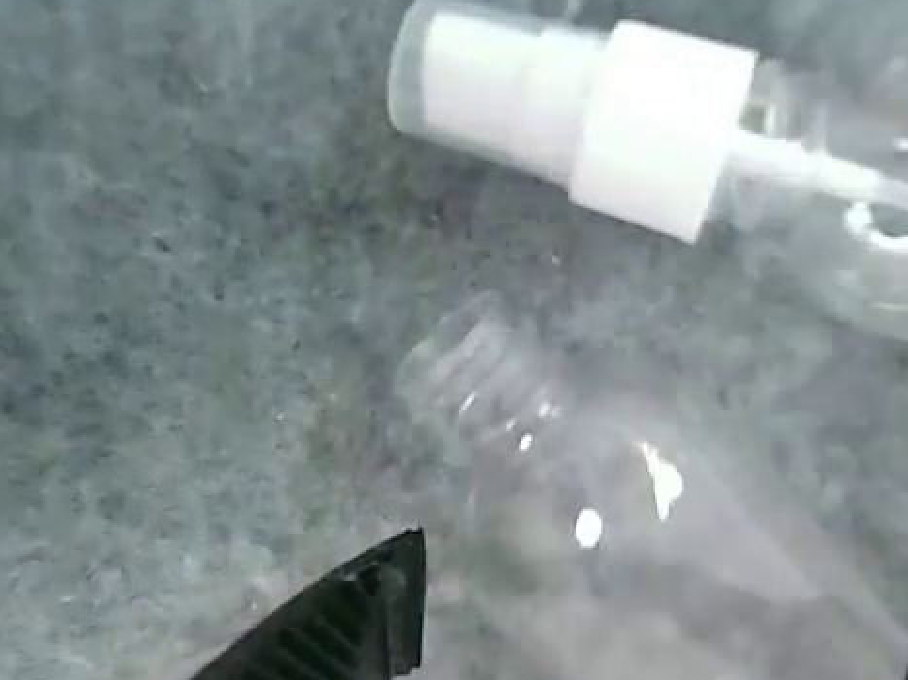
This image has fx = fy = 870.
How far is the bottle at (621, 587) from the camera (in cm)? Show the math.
Actual span ≈ 5.3 cm
Edge pixels: (546, 670), (739, 461)
Span in pixels = sqrt((739 - 546)^2 + (670 - 461)^2) = 284 px
Distance = focal length * actual span / span in pixels = 870 * 5.3 / 284 = 16.2 cm
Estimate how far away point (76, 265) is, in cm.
12.9
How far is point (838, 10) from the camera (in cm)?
12.1
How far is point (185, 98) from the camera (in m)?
0.121
